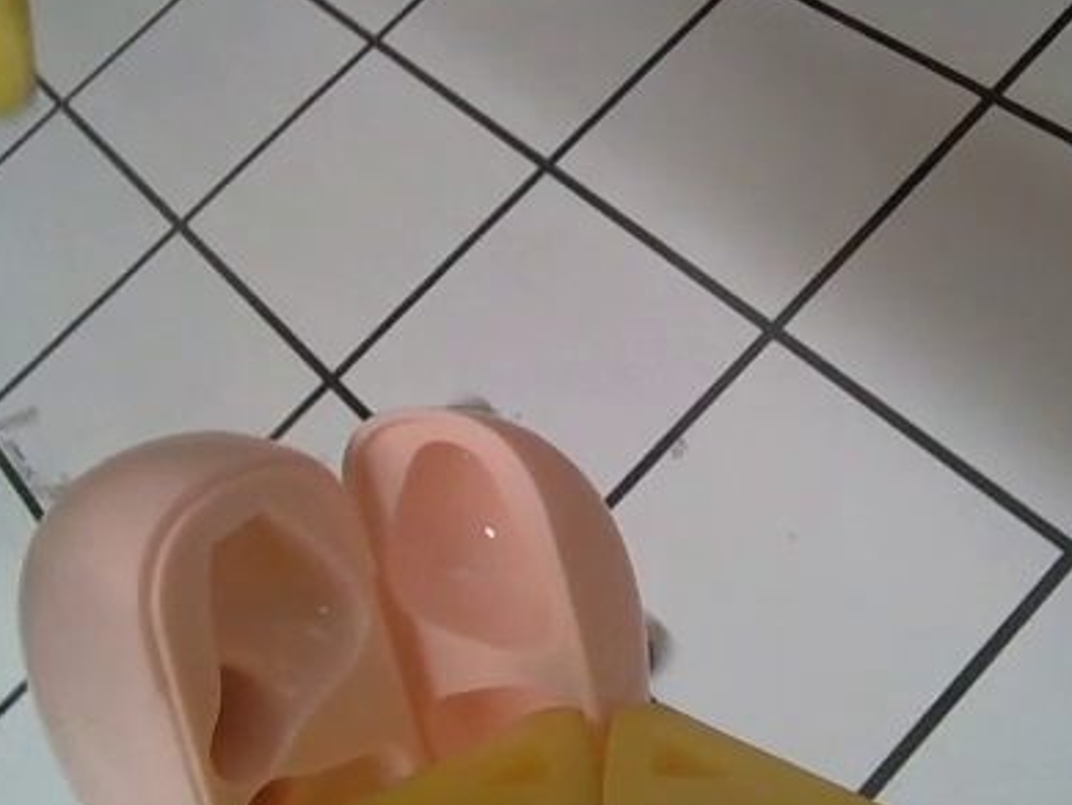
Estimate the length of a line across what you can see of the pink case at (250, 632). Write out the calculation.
True size ≈ 5.0 cm
Edge pixels: (45, 721), (592, 486)
Apparent size = √((592 − 45)² + (721 − 486)²) = 595 px
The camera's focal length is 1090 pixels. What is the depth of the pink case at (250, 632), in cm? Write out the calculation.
Depth = focal length × true size ÷ apparent size = 1090 × 5.0 ÷ 595 = 9.2 cm
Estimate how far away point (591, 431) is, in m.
0.318
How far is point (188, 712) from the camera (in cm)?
8.1
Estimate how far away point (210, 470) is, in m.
0.083
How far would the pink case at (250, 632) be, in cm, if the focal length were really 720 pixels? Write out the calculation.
Depth = focal length × true size ÷ apparent size = 720 × 5.0 ÷ 595 = 6.1 cm
